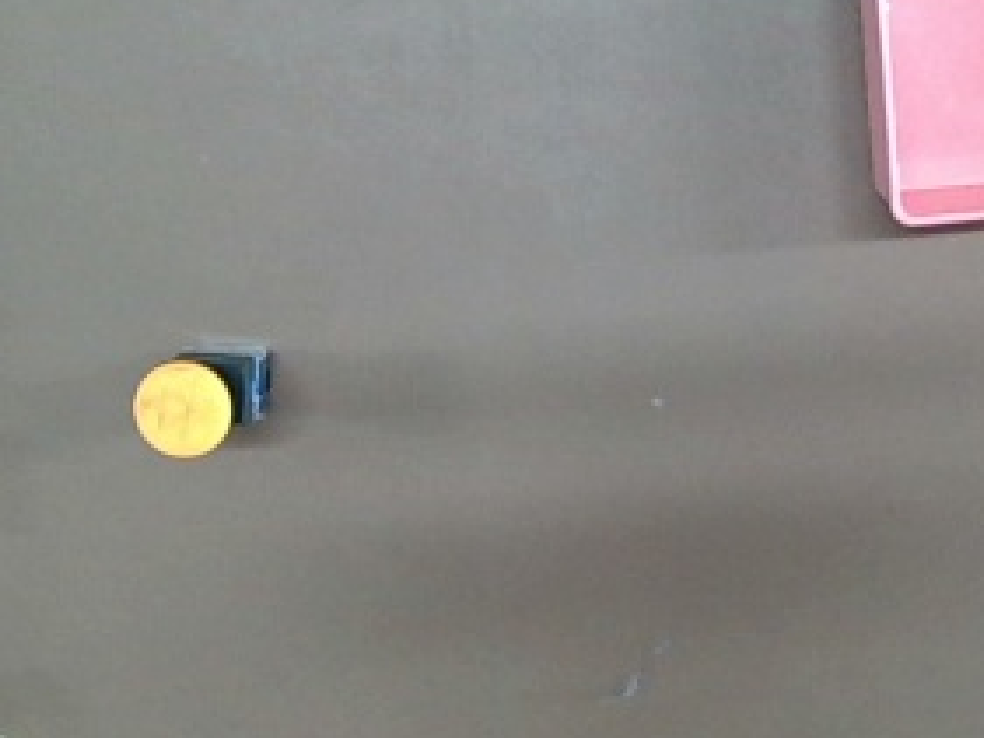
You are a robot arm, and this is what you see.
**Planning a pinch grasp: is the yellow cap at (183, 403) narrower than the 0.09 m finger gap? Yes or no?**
Yes.

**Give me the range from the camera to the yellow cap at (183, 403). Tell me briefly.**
Around 0.548 m.

